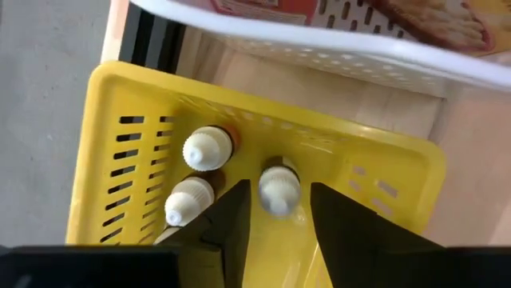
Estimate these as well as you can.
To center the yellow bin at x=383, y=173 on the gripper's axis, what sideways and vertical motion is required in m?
right by 0.038 metres, up by 0.012 metres
